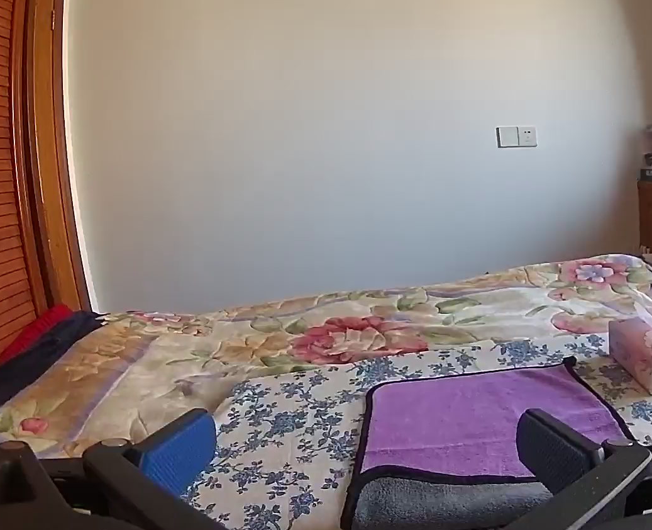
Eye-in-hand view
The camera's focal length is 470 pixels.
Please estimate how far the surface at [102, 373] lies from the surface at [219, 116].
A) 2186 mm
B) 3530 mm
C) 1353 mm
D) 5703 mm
C)
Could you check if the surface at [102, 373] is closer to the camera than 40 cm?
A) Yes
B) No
B)
